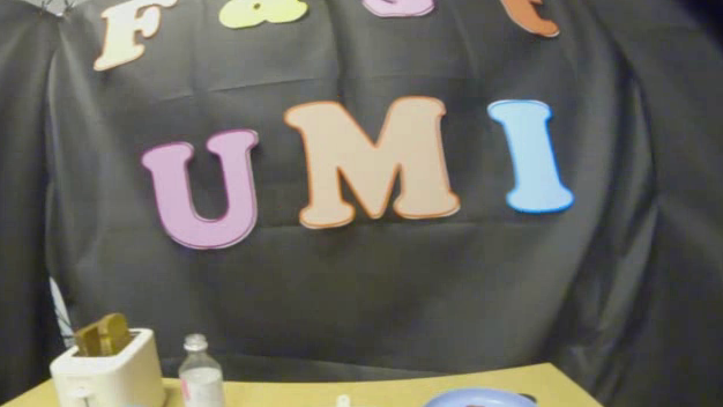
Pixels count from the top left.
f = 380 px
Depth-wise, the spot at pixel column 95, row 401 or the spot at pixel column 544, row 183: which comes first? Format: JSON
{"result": "spot at pixel column 95, row 401"}

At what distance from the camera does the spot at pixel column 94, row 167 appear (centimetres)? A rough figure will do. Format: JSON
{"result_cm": 91}

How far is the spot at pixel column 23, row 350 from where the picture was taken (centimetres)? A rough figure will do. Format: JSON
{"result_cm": 68}

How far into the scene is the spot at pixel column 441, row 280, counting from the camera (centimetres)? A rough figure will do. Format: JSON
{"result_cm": 84}

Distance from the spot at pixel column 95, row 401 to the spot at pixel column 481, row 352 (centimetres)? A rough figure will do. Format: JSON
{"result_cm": 80}

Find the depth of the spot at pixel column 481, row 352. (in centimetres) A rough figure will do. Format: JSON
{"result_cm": 80}

